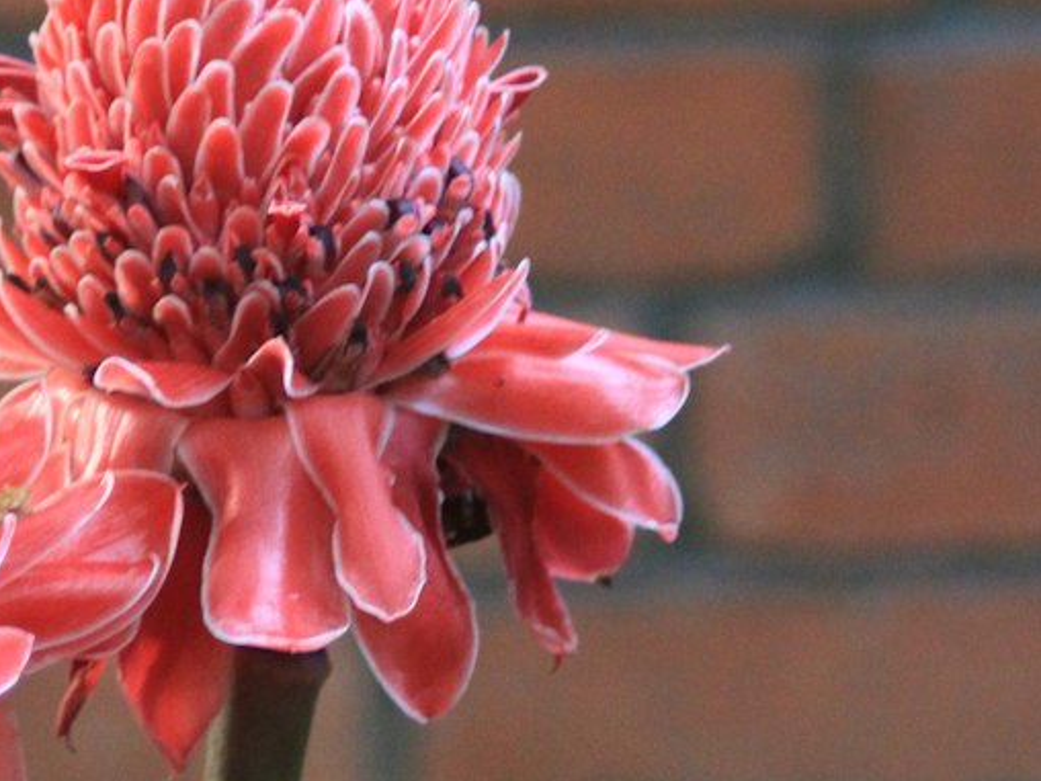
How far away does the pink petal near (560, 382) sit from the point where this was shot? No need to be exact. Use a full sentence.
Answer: In this image, the depth of the pink petal near (560, 382) is roughly 837 mm.
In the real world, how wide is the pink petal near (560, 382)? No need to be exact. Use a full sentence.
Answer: The real width of the pink petal near (560, 382) is roughly 21 mm.
